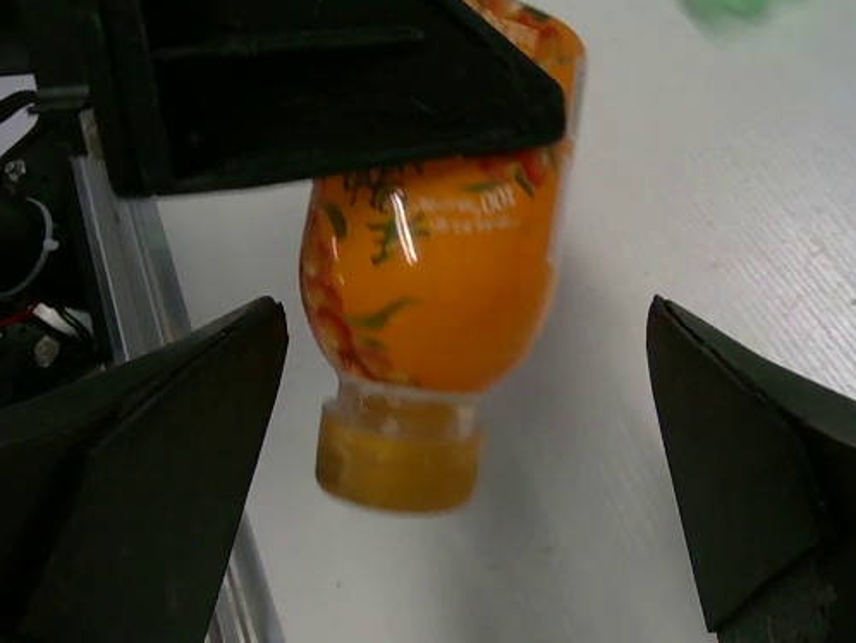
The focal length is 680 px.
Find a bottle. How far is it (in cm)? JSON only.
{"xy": [427, 263], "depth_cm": 13.9}
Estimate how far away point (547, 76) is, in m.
0.137
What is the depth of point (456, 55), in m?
0.131
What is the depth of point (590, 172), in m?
0.320
